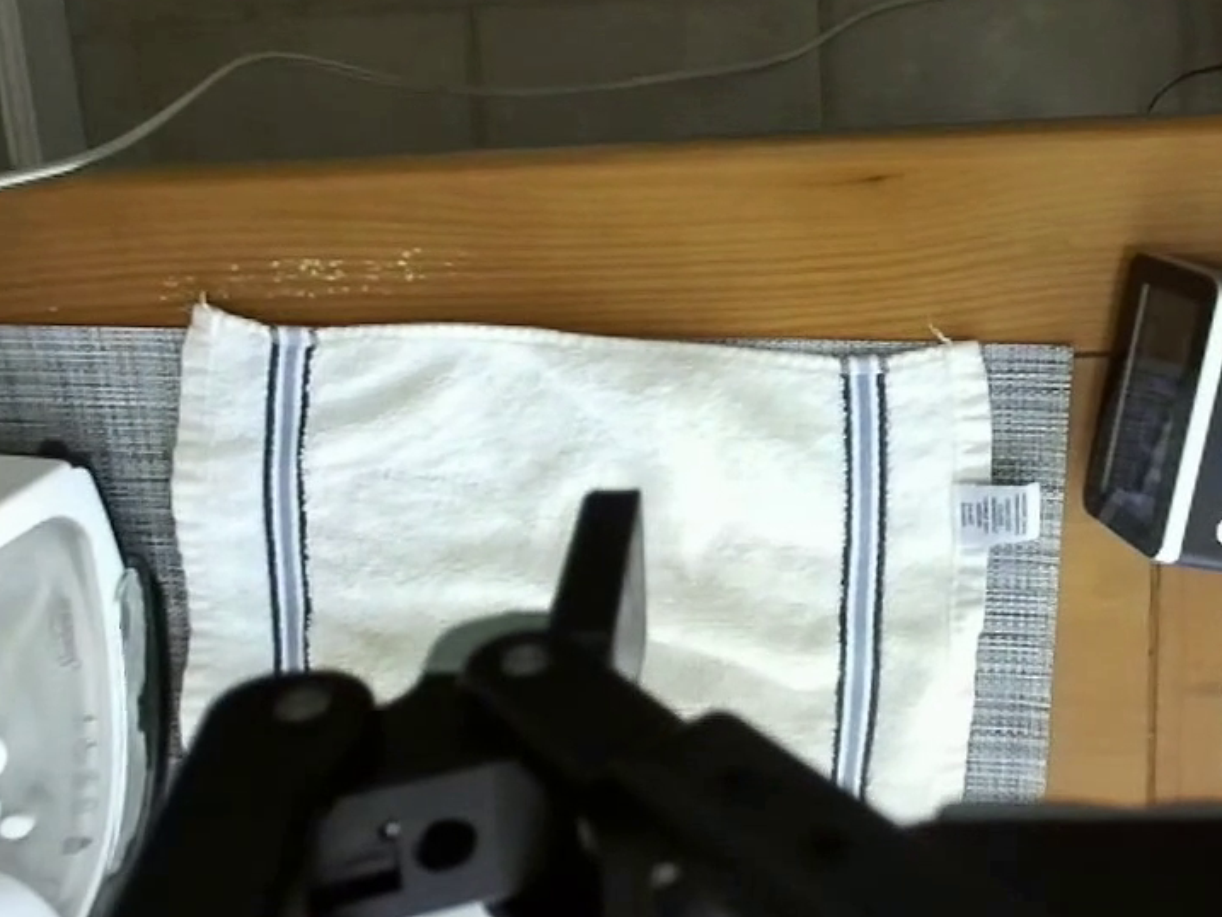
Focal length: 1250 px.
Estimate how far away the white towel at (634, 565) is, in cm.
50.4
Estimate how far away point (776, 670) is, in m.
0.50
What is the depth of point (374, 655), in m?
0.51
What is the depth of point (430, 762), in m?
0.11
